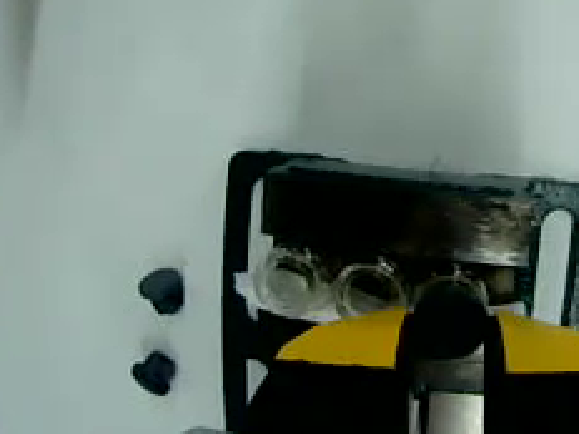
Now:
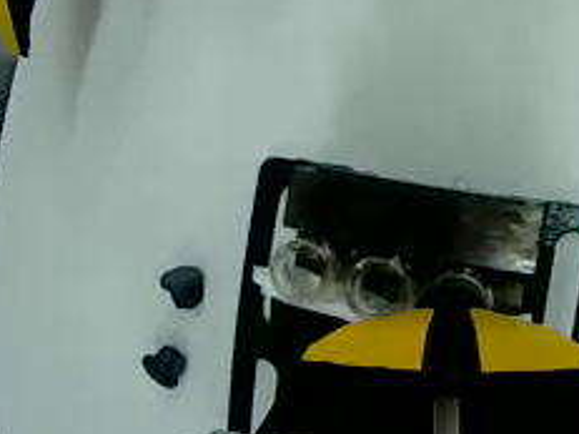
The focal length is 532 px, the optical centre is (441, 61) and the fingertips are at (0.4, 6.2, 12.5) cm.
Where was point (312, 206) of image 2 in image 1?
[288, 208]
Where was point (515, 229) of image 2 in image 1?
[503, 223]
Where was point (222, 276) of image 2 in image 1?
[201, 278]
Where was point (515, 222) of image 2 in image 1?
[503, 214]
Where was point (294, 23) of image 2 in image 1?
out of view
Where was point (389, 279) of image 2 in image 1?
[379, 282]
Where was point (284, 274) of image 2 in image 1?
[269, 286]
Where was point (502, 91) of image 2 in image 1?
[471, 61]
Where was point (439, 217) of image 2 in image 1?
[419, 209]
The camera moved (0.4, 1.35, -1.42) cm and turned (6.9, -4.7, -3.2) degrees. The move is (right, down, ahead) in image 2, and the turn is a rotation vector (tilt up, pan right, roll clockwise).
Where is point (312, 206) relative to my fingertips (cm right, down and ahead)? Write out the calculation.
In image 1: (288, 208)
Lens distortion: large, but it has little effect on this depth
With the camera's turn undone = (288, 208) rotated by (-6.9, 4.7, 3.2) degrees = (319, 268)
Shift in y = 268 − 206 = 62 px
Pixels from centre = 268 − 61 = 207 px
Depth = (focal length × move down − pixels from centre × move ahead) / shift = (532 × 1.35 − 207 × (-1.42)) / 62 = (718.2 − (-293.94)) / 62 = 1012.14 / 62 = 16.3 cm
Right of the camera ≈ -4.2 cm
Down from the camera ≈ 4.7 cm
Offset = (right, down, depth) − fingertips = (-4.2, 4.7, 16.3) − (0.4, 6.2, 12.5) = (-4.6, -1.5, 3.8) cm
Would the fingertips close on that exact spot? no
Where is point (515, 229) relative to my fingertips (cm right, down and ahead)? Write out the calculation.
In image 1: (503, 223)
Lens distortion: small
With the camera's turn undone = (503, 223) rotated by (-6.9, 4.7, 3.2) degrees = (540, 303)
Shift in y = 303 − 229 = 74 px
Pixels from centre = 303 − 61 = 242 px
Depth = (focal length × move down − pixels from centre × move ahead) / shift = (532 × 1.35 − 242 × (-1.42)) / 74 = (718.2 − (-343.64)) / 74 = 1061.84 / 74 = 14.3 cm
Right of the camera ≈ 2.1 cm
Down from the camera ≈ 4.7 cm
Offset = (right, down, depth) − fingertips = (2.1, 4.7, 14.3) − (0.4, 6.2, 12.5) = (1.7, -1.5, 1.8) cm
Would the fingertips close on that exact spot? no
